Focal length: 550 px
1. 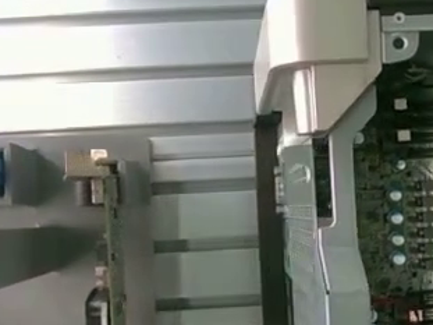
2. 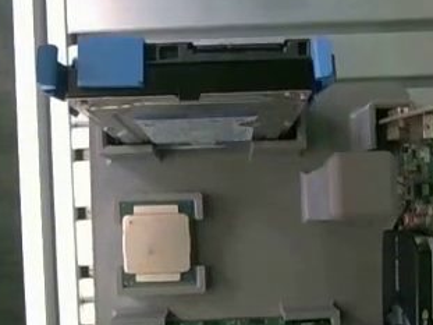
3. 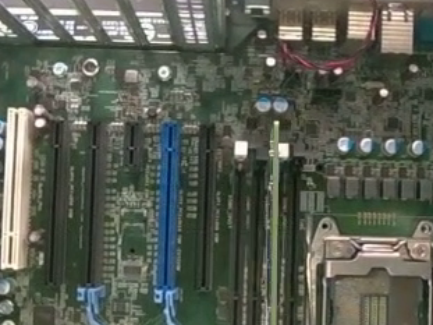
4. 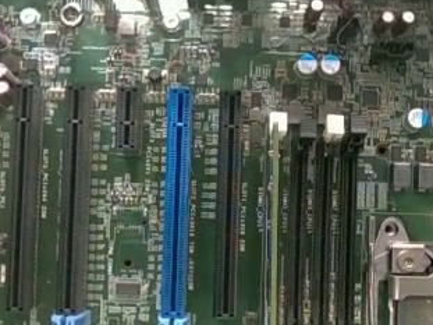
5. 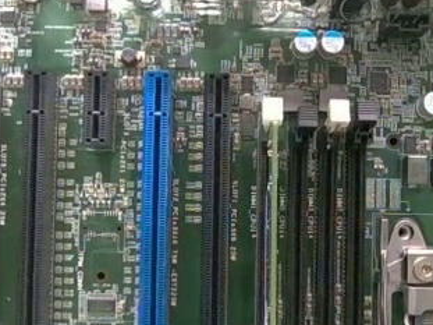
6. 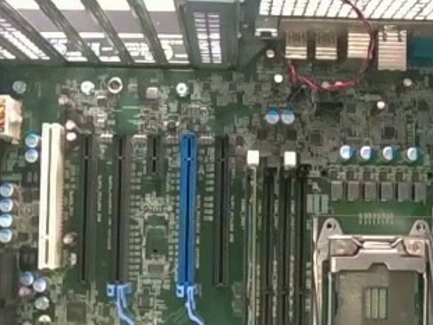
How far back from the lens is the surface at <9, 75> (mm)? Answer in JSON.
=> {"value_mm": 348}
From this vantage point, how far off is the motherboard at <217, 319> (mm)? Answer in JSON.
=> {"value_mm": 329}
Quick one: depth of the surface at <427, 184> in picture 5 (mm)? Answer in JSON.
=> {"value_mm": 191}
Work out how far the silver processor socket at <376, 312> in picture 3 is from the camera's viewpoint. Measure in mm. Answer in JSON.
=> {"value_mm": 294}
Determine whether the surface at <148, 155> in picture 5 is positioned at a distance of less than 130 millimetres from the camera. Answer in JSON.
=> {"value": false}
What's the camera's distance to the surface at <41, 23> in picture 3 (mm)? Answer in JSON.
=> {"value_mm": 283}
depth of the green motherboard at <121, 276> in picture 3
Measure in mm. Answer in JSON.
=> {"value_mm": 301}
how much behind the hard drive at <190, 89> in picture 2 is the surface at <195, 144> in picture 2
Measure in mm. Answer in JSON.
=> {"value_mm": 123}
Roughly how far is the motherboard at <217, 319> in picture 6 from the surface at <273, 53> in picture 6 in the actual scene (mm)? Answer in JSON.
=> {"value_mm": 165}
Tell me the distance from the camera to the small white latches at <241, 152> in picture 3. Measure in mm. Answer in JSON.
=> {"value_mm": 288}
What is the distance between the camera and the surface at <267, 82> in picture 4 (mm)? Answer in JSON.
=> {"value_mm": 229}
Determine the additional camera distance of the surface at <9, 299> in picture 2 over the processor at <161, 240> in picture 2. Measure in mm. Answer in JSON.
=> {"value_mm": 852}
